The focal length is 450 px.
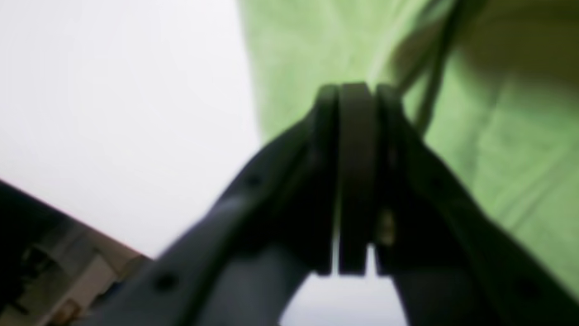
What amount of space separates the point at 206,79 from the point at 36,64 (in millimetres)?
158

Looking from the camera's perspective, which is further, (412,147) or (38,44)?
(38,44)

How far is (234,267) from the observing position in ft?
0.237

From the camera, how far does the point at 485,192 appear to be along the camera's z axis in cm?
16.8

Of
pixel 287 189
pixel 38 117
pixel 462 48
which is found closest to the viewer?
pixel 287 189

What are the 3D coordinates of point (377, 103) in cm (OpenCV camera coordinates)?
(2.0, -1.4, 10.1)

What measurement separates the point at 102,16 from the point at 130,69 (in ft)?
0.108

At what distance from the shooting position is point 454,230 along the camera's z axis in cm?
7.1

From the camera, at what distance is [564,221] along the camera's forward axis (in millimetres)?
156

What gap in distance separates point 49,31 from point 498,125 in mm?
240

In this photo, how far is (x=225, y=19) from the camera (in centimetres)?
17.4

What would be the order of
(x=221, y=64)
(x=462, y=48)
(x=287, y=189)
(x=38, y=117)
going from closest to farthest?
1. (x=287, y=189)
2. (x=462, y=48)
3. (x=221, y=64)
4. (x=38, y=117)

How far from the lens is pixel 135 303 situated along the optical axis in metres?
0.065

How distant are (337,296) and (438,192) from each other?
292 mm

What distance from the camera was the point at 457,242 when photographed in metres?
0.070

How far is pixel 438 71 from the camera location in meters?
0.138

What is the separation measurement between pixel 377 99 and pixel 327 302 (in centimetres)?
30.6

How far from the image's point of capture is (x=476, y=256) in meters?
0.065

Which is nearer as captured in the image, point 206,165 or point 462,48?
point 462,48

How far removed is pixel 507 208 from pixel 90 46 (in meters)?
0.221

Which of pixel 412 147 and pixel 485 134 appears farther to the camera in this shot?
pixel 485 134

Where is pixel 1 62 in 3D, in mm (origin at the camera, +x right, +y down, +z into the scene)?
(-201, -72, 340)

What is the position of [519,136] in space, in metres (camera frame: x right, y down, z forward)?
(0.075, -0.008, 0.139)
